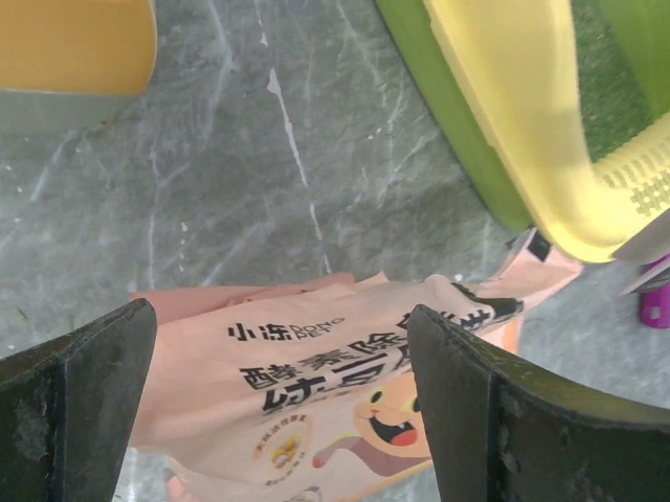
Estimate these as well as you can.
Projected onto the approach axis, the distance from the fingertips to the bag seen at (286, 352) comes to 1.9 centimeters.
